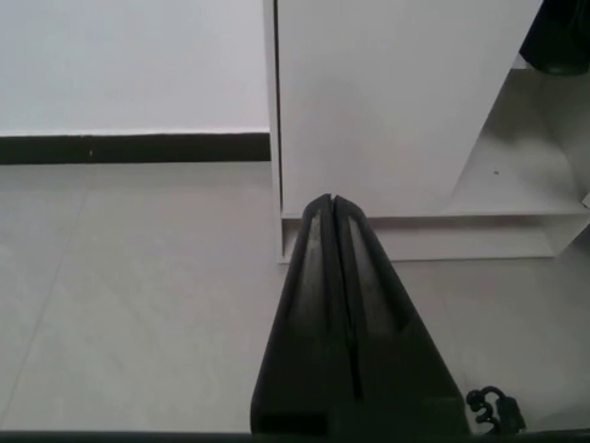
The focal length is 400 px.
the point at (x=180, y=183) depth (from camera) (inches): 32.6
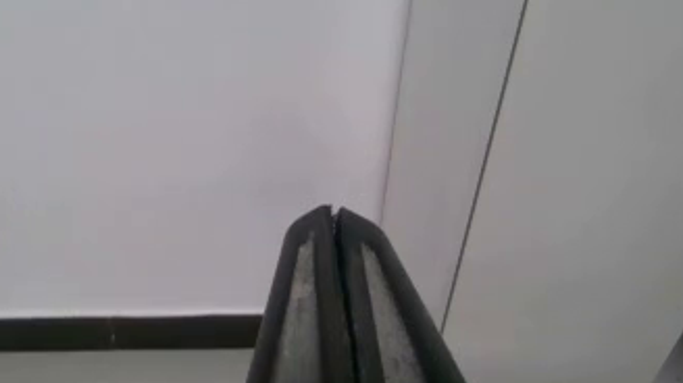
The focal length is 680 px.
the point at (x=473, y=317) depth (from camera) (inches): 26.5
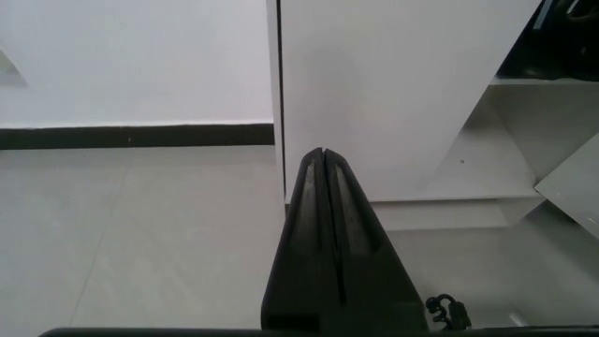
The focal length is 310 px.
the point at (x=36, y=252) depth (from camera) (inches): 25.0
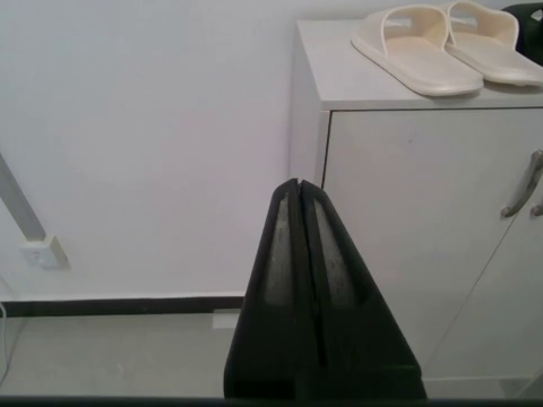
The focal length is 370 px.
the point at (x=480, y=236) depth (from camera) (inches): 19.4
